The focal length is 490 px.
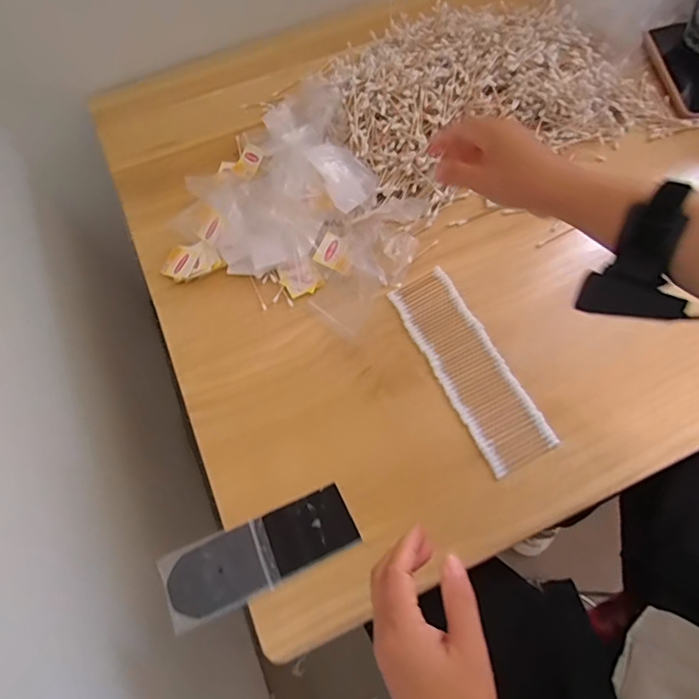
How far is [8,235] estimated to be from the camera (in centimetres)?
69.6

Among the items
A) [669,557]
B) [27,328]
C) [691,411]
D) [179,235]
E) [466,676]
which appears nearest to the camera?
[466,676]

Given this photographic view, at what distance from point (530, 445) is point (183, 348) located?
378mm

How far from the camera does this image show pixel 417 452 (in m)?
0.481

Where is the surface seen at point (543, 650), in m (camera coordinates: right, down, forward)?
(0.163, 0.253, 0.409)

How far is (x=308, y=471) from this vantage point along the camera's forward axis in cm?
47.7

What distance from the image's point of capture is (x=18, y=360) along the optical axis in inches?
25.35

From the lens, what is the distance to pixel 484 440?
1.570ft

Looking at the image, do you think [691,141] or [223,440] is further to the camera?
[691,141]

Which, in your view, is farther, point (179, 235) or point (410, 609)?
point (179, 235)

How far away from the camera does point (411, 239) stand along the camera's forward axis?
1.911 ft

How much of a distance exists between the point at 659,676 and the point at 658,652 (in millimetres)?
19

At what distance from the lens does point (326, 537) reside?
0.450 m

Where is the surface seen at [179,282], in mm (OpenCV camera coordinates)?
(-201, -79, 574)

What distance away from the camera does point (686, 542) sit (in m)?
0.437

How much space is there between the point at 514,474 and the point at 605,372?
151 mm

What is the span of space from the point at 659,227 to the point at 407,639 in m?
0.309

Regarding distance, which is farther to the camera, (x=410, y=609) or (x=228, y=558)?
(x=228, y=558)

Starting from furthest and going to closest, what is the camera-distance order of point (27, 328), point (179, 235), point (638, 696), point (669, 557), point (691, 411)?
point (27, 328), point (179, 235), point (691, 411), point (669, 557), point (638, 696)

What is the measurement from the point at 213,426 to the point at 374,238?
0.271 m

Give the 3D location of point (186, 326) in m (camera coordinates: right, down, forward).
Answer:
(-0.184, -0.026, 0.551)

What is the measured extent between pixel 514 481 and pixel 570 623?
0.139 meters

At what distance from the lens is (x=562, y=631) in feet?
1.443
